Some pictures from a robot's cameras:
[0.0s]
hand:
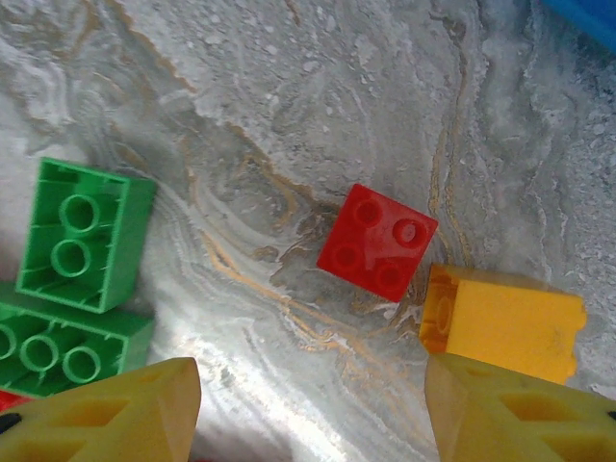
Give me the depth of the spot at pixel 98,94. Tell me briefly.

The scene depth at the spot at pixel 98,94 is 5.8in.

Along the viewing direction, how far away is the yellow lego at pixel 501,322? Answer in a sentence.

From where the picture was taken, the yellow lego at pixel 501,322 is about 4.5in away.

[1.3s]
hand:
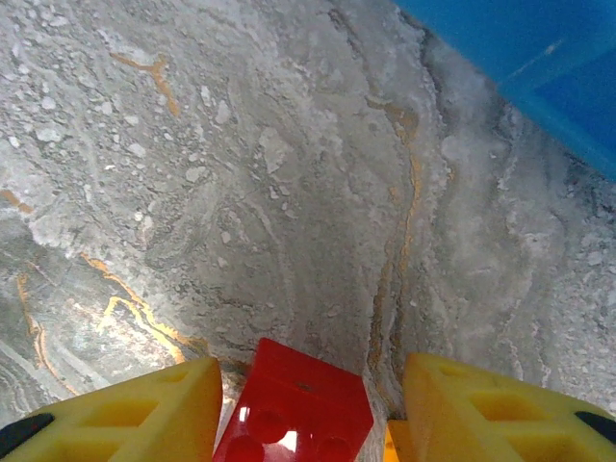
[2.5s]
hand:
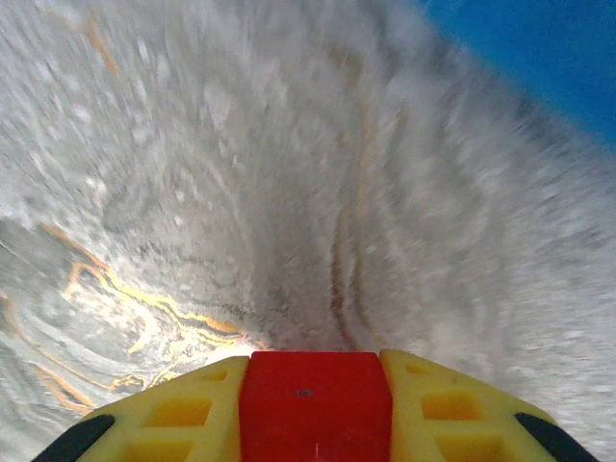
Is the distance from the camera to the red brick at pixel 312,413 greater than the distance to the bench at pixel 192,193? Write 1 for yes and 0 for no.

0

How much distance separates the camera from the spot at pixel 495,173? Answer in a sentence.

In camera coordinates, the spot at pixel 495,173 has a depth of 4.0in.

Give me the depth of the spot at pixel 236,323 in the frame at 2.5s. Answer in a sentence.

The image puts the spot at pixel 236,323 in the frame at 2.5s at a depth of 4.3in.

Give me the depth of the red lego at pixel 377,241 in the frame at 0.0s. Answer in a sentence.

The red lego at pixel 377,241 in the frame at 0.0s lies at roughly 5.0in from the camera.

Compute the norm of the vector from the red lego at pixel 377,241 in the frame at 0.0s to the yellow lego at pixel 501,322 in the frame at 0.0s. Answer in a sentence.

From the red lego at pixel 377,241 in the frame at 0.0s to the yellow lego at pixel 501,322 in the frame at 0.0s it is 1.8in.

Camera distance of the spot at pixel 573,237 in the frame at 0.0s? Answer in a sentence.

The z-distance from the camera to the spot at pixel 573,237 in the frame at 0.0s is 5.6in.

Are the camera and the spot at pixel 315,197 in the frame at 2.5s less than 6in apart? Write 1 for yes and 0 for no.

1

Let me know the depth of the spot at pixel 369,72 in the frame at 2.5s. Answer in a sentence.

The camera sees the spot at pixel 369,72 in the frame at 2.5s at a depth of 3.7in.

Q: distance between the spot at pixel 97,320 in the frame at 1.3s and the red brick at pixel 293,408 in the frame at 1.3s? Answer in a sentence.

The distance of the spot at pixel 97,320 in the frame at 1.3s from the red brick at pixel 293,408 in the frame at 1.3s is about 2.4in.

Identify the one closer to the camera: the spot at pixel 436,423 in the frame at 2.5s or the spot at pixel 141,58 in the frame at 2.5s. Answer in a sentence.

Depth-wise, of the spot at pixel 436,423 in the frame at 2.5s and the spot at pixel 141,58 in the frame at 2.5s, the nearer is the spot at pixel 436,423 in the frame at 2.5s.

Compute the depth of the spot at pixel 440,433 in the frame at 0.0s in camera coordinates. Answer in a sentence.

From the lens, the spot at pixel 440,433 in the frame at 0.0s is about 3.4in away.

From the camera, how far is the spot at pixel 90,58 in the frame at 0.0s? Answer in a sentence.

Judging by eye, the spot at pixel 90,58 in the frame at 0.0s is 5.7in from the camera.

